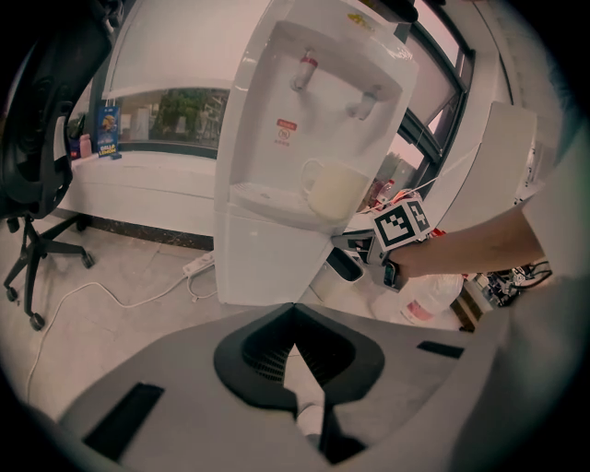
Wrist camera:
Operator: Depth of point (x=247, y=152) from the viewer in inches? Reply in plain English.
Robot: Measured from the camera, point (x=247, y=152) is 8.4 inches away.
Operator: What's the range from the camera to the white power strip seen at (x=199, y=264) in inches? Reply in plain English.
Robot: The range from the camera to the white power strip seen at (x=199, y=264) is 20.4 inches.
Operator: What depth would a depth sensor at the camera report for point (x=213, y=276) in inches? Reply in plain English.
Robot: Seen from the camera, point (x=213, y=276) lies at a depth of 20.9 inches.
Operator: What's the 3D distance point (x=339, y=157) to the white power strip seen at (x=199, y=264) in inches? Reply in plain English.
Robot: Between point (x=339, y=157) and the white power strip seen at (x=199, y=264), the distance is 24.6 inches.
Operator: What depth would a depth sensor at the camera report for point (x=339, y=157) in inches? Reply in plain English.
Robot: The depth of point (x=339, y=157) is 9.6 inches.
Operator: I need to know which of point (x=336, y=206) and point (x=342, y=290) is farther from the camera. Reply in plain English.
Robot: Of point (x=336, y=206) and point (x=342, y=290), the one with the larger depth is point (x=342, y=290).
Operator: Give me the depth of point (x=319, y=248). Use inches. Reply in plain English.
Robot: Measured from the camera, point (x=319, y=248) is 13.8 inches away.
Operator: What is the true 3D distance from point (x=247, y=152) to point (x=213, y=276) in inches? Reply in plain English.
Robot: The straight-line distance between point (x=247, y=152) and point (x=213, y=276) is 20.5 inches.
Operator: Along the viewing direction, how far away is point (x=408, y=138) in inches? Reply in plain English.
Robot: Point (x=408, y=138) sits 29.6 inches from the camera.
